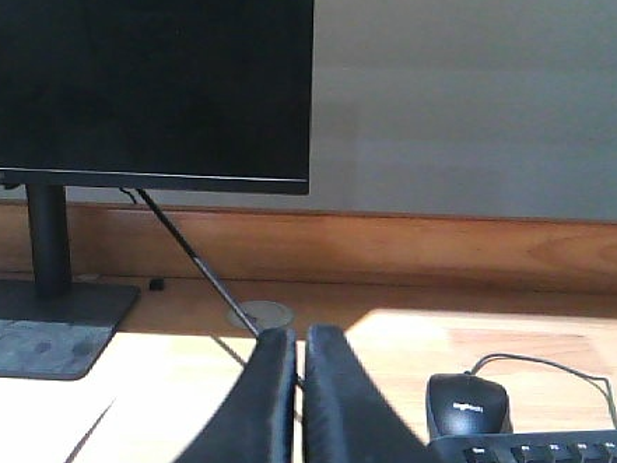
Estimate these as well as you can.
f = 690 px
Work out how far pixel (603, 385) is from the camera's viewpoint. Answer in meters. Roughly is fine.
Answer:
About 0.61m
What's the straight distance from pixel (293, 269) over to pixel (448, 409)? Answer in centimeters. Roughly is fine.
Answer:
About 31cm
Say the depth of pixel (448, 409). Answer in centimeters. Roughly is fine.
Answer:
About 52cm
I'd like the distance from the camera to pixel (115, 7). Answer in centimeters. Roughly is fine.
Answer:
About 54cm
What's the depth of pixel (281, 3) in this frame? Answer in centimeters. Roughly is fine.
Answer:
About 53cm
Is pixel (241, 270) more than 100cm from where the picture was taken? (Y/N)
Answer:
N
